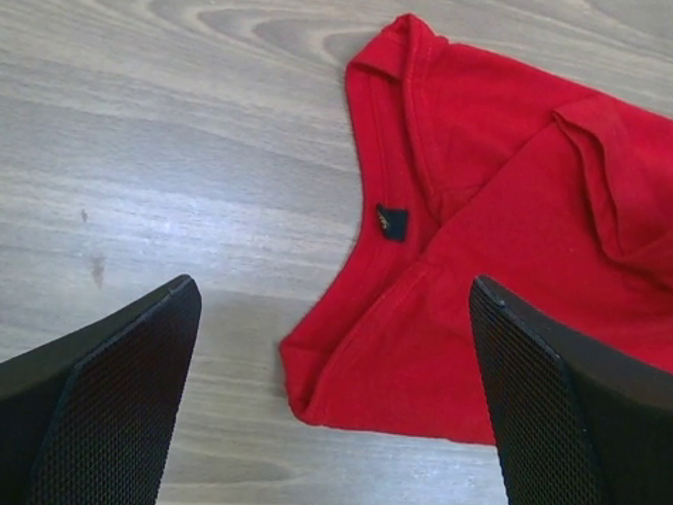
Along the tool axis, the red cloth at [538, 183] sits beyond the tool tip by 0.120 meters.
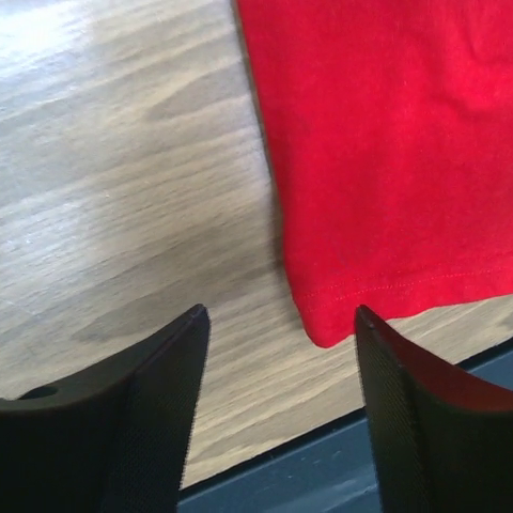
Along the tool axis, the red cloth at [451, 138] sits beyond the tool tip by 0.068 meters.
